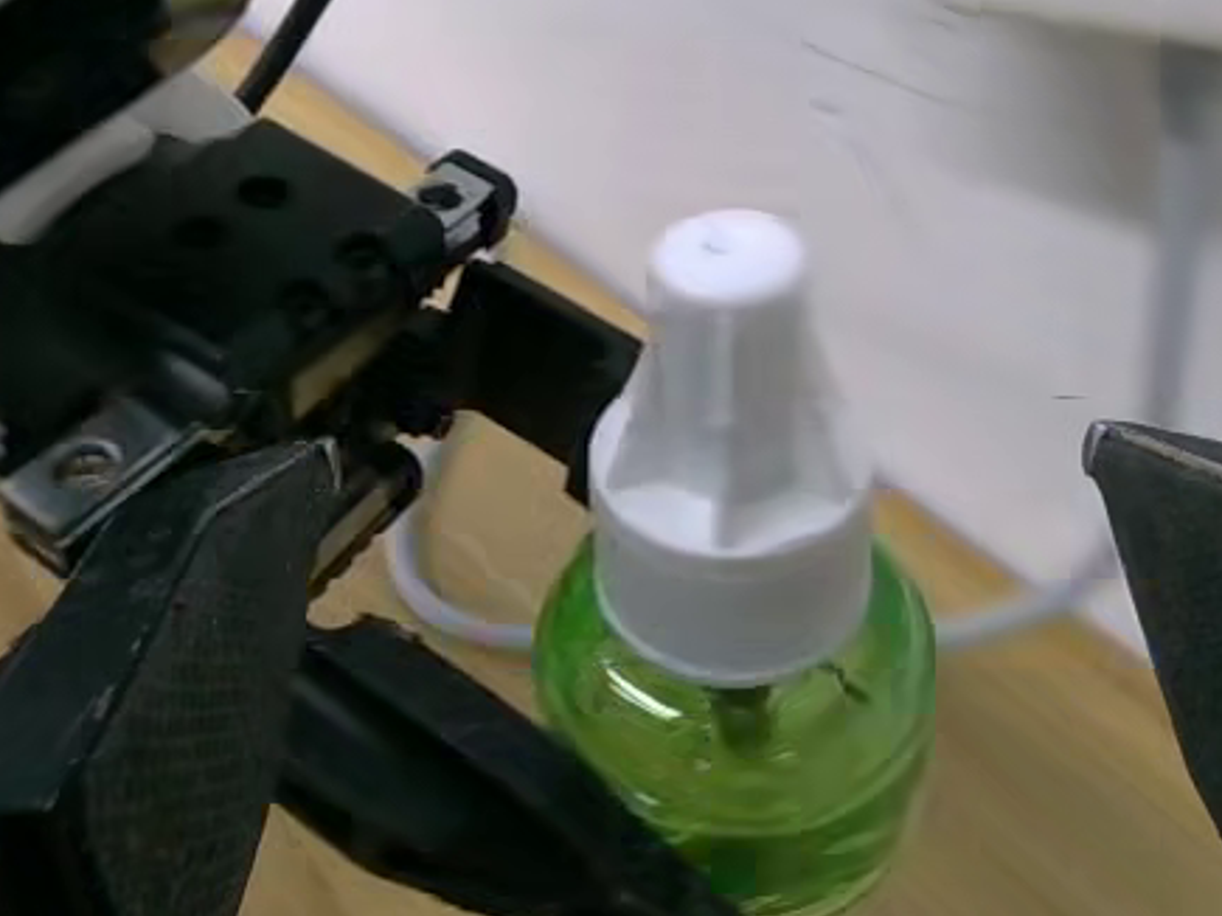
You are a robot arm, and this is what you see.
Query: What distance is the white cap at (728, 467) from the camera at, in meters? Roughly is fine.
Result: 0.09 meters
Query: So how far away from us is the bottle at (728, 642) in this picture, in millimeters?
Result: 100 millimeters
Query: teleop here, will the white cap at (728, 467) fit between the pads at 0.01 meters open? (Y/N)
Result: N
